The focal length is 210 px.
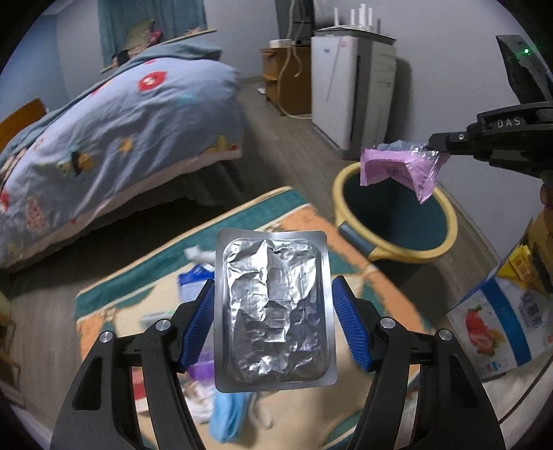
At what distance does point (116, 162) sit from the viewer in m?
0.390

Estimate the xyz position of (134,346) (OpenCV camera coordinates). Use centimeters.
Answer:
(-5.6, 4.6, 6.0)

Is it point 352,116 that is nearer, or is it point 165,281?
point 165,281

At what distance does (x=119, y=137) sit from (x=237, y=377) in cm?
53.5

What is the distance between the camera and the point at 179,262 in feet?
1.065

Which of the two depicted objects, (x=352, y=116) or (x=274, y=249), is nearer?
(x=274, y=249)

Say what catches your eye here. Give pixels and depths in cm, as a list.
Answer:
- patterned rug [386,294]: 26.4 cm
- pink wrapper [401,168]: 18.1 cm
- silver foil tray [274,311]: 10.5 cm

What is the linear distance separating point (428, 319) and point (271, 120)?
136.3 centimetres

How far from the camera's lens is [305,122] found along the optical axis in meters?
1.232

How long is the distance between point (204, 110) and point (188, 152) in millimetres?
94

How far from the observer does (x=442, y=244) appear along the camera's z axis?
0.284 metres

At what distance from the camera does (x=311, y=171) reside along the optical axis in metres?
0.863

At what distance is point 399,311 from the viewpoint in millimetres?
245

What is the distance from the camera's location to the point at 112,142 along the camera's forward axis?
369 millimetres

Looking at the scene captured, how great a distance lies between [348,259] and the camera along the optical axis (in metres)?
0.308

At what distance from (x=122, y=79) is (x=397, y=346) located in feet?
2.336

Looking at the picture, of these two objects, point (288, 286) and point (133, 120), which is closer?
point (288, 286)

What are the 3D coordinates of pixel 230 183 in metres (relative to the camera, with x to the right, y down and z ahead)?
(-0.130, -0.126, 0.578)
